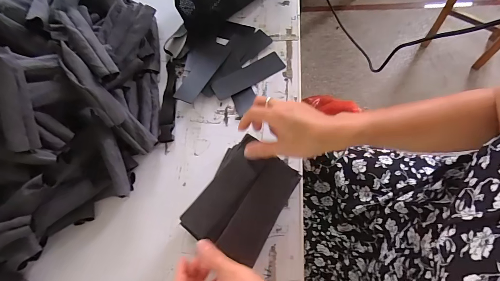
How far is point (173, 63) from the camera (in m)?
0.56
